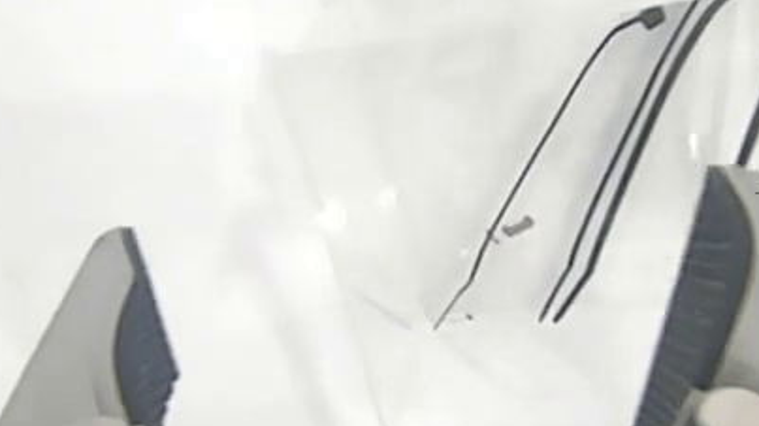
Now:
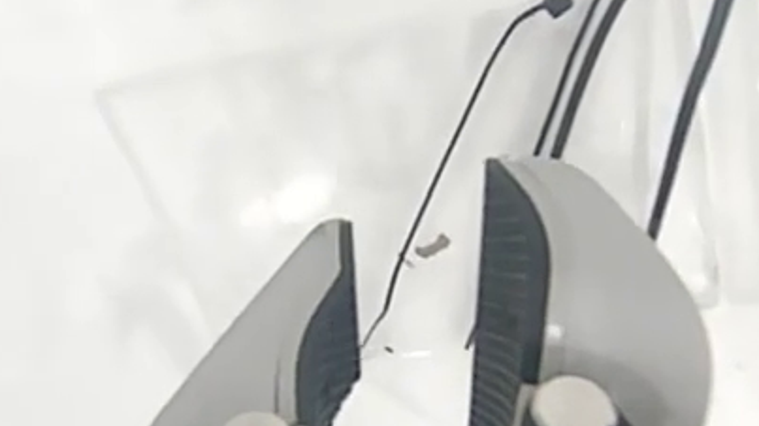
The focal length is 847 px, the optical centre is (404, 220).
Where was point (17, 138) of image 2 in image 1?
[162, 104]
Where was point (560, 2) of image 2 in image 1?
[654, 16]
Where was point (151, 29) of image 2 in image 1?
[291, 16]
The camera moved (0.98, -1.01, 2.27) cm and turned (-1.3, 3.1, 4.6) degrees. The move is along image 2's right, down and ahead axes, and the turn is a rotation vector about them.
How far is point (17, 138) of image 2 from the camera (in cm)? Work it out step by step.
In image 1: (162, 104)
Lens distortion: small
Corrected for the turn = (162, 104) rotated by (1.3, -3.1, -4.6) degrees = (101, 104)
Shift in x = 101 - 17 = 84 px
Pixels from centre = 101 - 404 = -303 px
Depth = (focal length * move right - pixels from centre * move ahead) / shift = (847 * 0.98 - (-303) * 2.27) / 84 = (830.06 - (-687.81)) / 84 = 1517.87 / 84 = 18.1 cm
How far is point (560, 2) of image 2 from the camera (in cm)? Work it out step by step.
In image 1: (654, 16)
Lens distortion: small
Corrected for the turn = (654, 16) rotated by (1.3, -3.1, -4.6) degrees = (589, -19)
Shift in x = 589 - 560 = 29 px
Pixels from centre = 589 - 404 = 185 px
Depth = (focal length * move right - pixels from centre * move ahead) / shift = (847 * 0.98 - 185 * 2.27) / 29 = (830.06 - 419.95) / 29 = 410.11 / 29 = 14.1 cm
